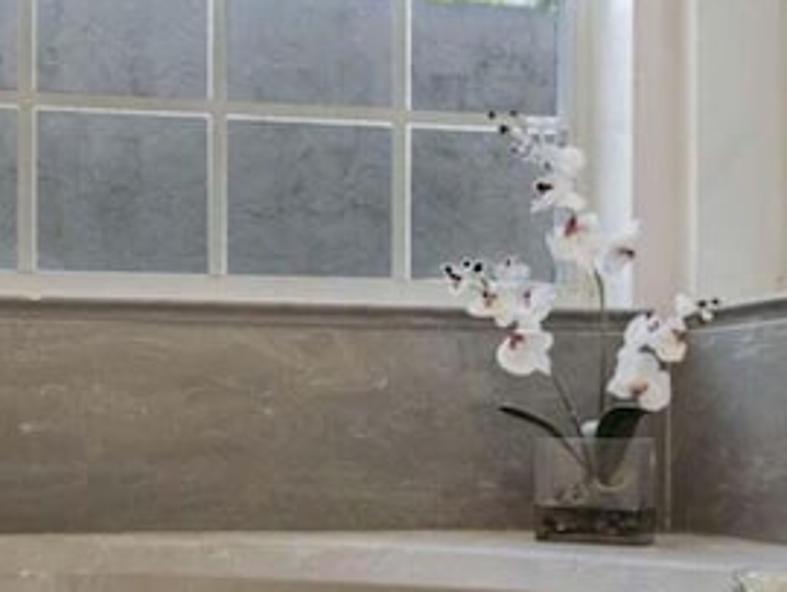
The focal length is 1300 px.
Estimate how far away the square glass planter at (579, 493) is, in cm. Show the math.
Endpoints: (532, 489), (657, 489)
Real size ≈ 15.4 cm
Apparent size = 657 - 532 = 125 px
Depth = focal length · real size / apparent size = 1300 · 15.4 / 125 = 160.2 cm
